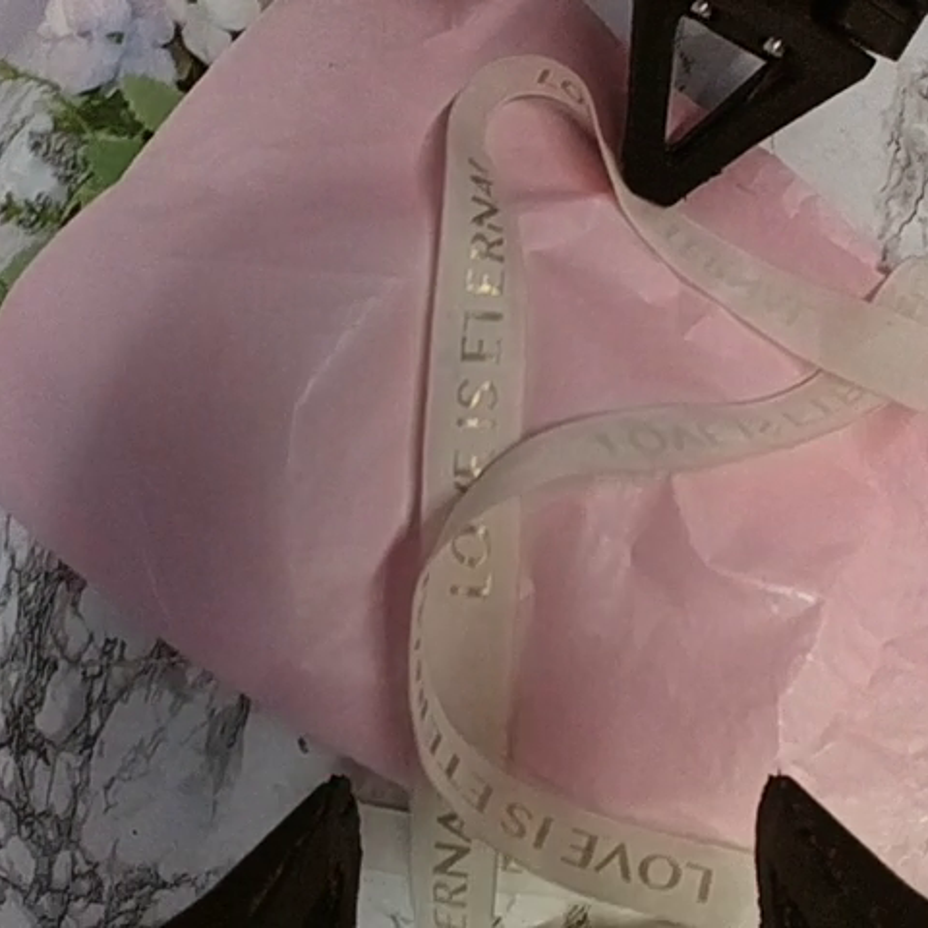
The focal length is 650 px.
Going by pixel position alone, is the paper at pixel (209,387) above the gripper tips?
Yes.
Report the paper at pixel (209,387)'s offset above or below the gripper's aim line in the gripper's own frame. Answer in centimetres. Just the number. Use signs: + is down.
-4.8
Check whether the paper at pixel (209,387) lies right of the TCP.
No.
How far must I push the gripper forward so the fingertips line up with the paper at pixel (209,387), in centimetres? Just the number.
7.2
